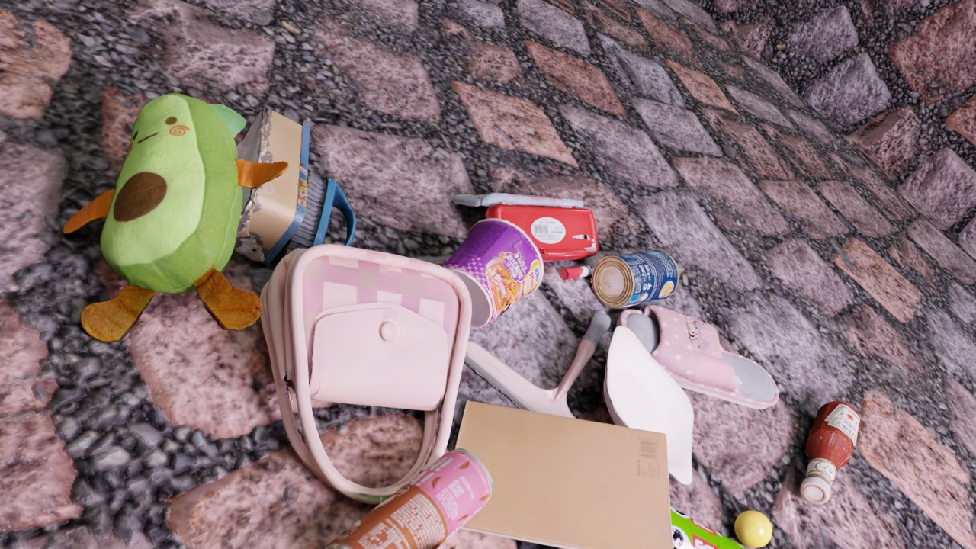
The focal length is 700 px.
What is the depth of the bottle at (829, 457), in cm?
95.7
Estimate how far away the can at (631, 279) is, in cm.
100.1
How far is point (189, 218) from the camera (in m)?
0.58
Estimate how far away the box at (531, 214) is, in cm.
99.7
